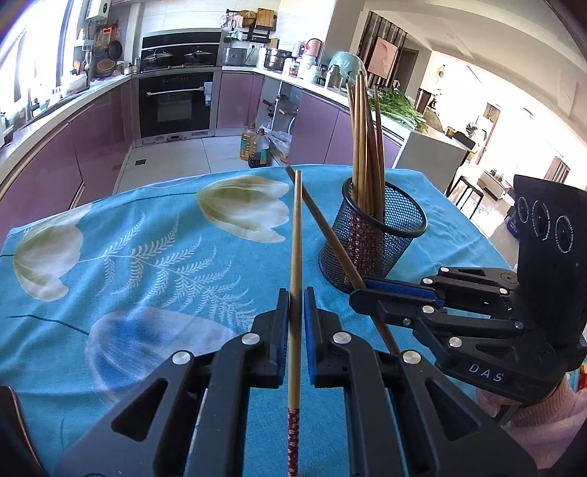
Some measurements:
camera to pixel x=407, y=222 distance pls 8.8 inches
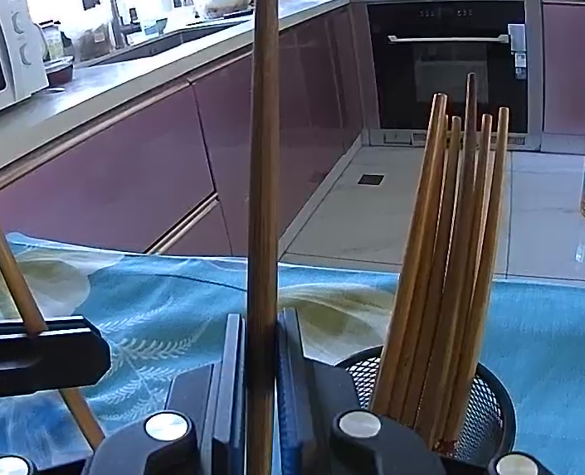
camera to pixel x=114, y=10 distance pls 60.7 inches
